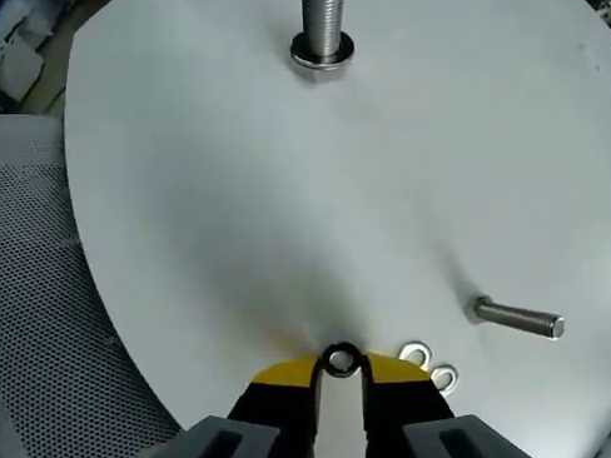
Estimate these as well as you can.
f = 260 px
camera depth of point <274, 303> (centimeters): 12.0
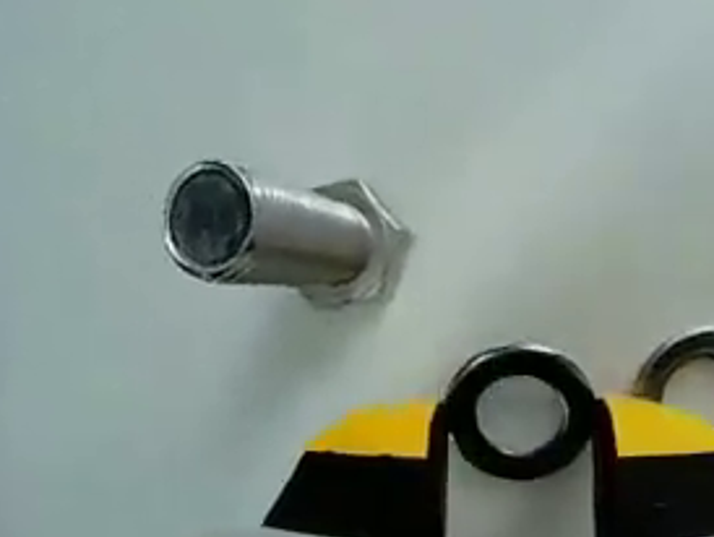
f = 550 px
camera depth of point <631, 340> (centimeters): 11.9
